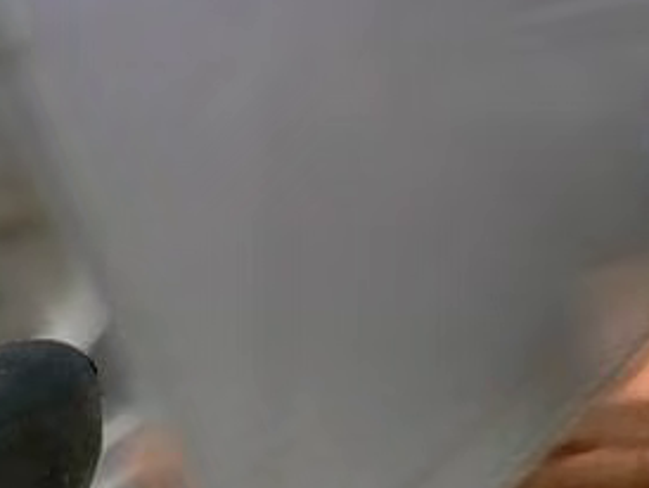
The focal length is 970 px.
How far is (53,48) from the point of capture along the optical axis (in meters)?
0.300

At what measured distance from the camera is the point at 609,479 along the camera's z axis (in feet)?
2.618

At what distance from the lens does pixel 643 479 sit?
79.4 centimetres

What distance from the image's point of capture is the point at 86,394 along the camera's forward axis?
99 millimetres

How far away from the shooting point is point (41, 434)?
0.275ft

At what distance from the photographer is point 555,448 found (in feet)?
2.591

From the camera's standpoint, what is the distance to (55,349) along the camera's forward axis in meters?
0.096
